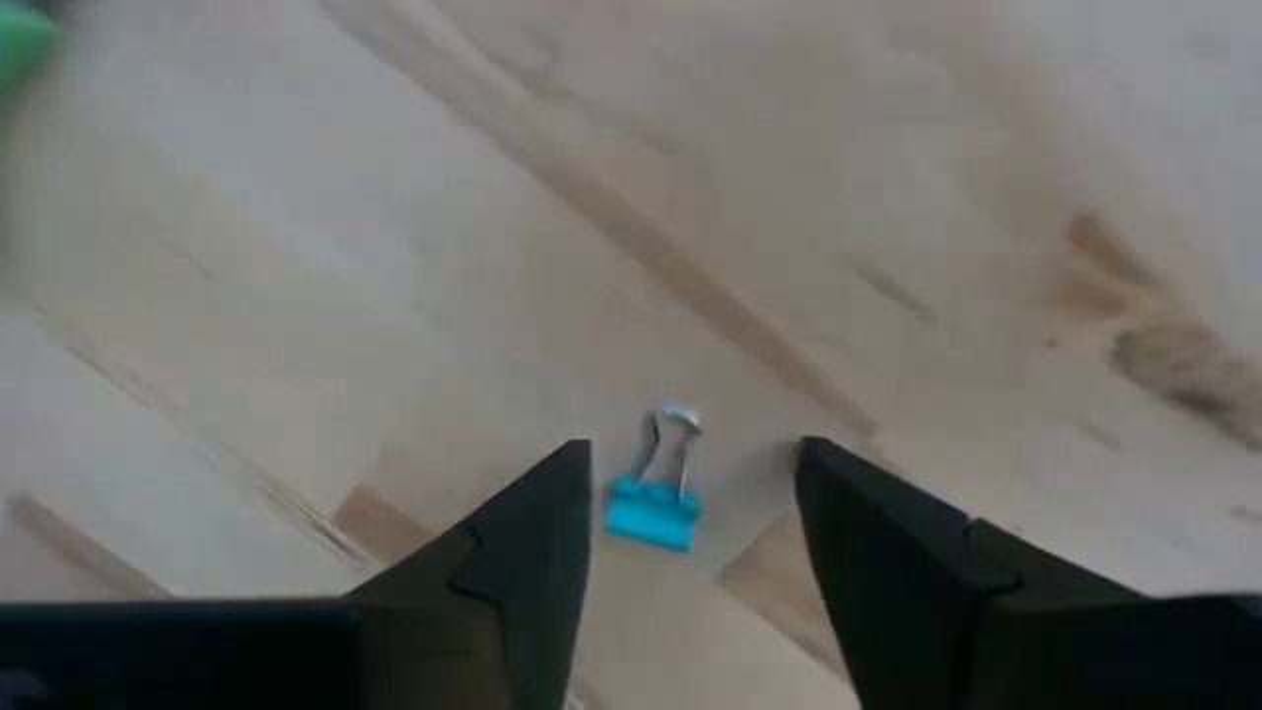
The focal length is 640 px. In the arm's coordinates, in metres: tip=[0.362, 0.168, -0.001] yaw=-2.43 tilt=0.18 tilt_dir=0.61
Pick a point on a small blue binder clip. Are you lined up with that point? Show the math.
Small blue binder clip: at (655, 505)
Spot straight below the gripper: (709, 449)
Error right in the picture ≈ -0.009 m
Error up in the picture ≈ -0.011 m
Picture right, in the arm's axes = (cos(yaw), sin(yaw)) = (cos(-2.43), sin(-2.43)) = (-0.757, -0.653)
Picture up, in the arm's axes = (-sin(yaw), cos(yaw)) = (0.653, -0.757)
Move = error right * picture right + error up * picture up = -0.009 * (-0.757, -0.653) + (-0.011) * (0.653, -0.757) = (0.000, 0.014) m
New position = tip + move = (0.362, 0.168) + (0.000, 0.014) = (0.362, 0.182) m
Length of the move = sqrt(0.000^2 + 0.014^2) = 0.014 m
Lined up (within 0.02 m)? 0.014 < 0.02, so yes
